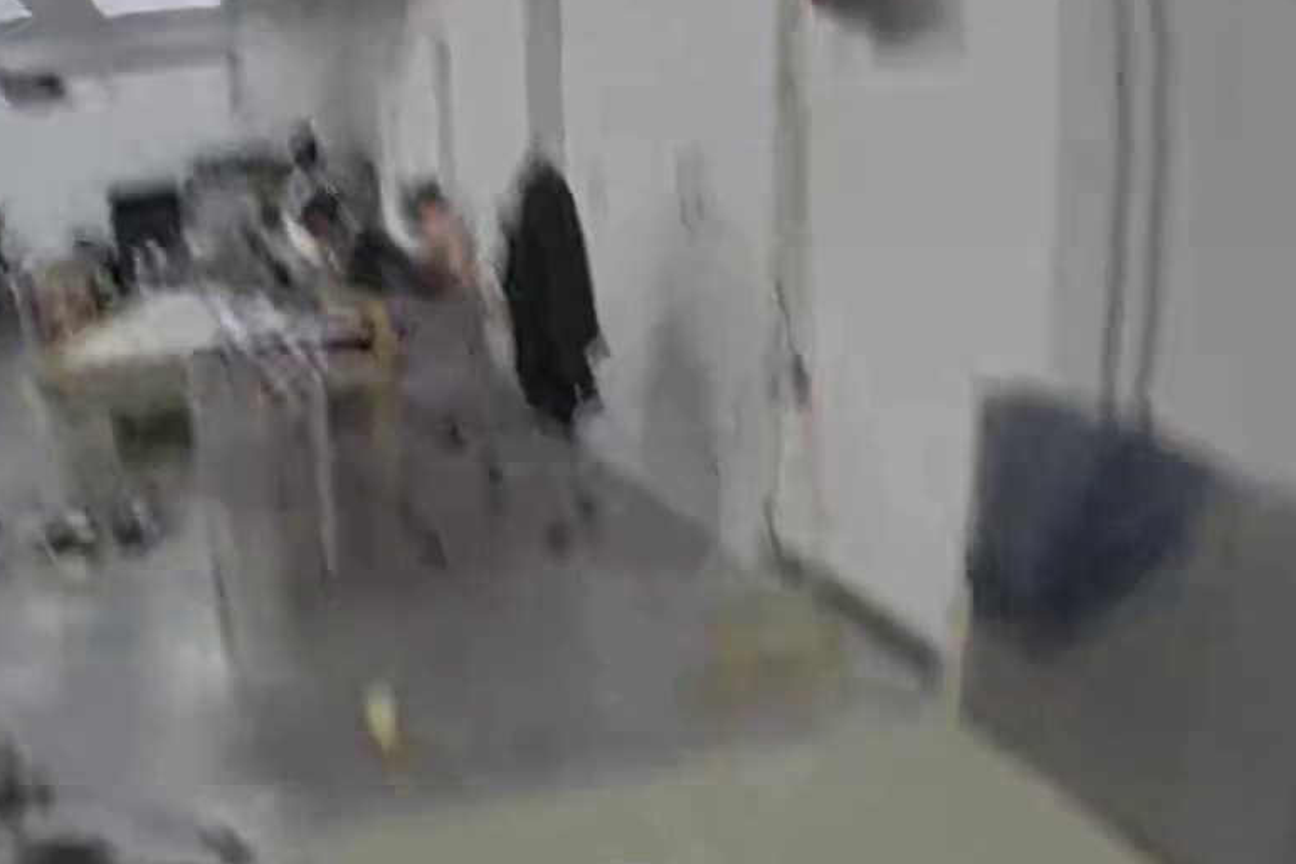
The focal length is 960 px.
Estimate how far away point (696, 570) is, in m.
2.938
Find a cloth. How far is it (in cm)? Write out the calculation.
Position in the image: (548, 288)
Endpoints: (528, 173), (570, 425)
Apparent size = √((570 − 528)² + (425 − 173)²) = 255 px
Physical size ≈ 78.6 cm
Depth = focal length × physical size / apparent size = 960 × 78.6 / 255 = 295.9 cm
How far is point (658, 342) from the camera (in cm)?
340.1
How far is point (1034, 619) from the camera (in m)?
0.875
